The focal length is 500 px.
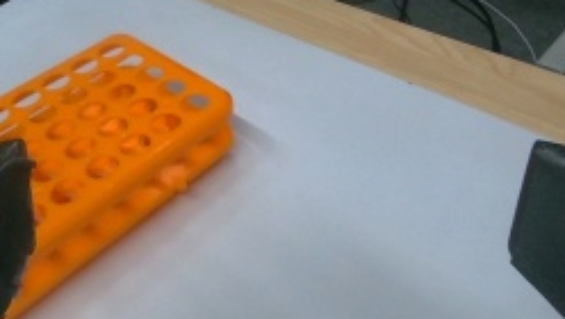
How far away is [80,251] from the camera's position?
0.254 meters

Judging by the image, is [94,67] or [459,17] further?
[459,17]

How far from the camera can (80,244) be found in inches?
10.07

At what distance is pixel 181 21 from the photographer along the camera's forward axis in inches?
17.44

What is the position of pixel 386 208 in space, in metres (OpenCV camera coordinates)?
(0.058, 0.028, 0.295)

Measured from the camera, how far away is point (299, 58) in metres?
0.397

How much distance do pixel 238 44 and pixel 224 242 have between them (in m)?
0.195

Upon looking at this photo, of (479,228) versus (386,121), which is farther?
(386,121)

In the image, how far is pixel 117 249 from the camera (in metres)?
0.278

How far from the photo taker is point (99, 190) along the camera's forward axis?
9.68 inches

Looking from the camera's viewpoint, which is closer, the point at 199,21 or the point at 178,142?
the point at 178,142

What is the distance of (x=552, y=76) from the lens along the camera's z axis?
402mm

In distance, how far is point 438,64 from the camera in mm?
417

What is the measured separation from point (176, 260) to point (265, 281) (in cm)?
5.1

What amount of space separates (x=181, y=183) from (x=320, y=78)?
0.481 ft

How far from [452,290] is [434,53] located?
230 millimetres

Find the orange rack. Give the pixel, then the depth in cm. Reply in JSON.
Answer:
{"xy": [101, 126], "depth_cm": 28.1}

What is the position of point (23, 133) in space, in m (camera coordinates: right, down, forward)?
(-0.153, -0.015, 0.276)
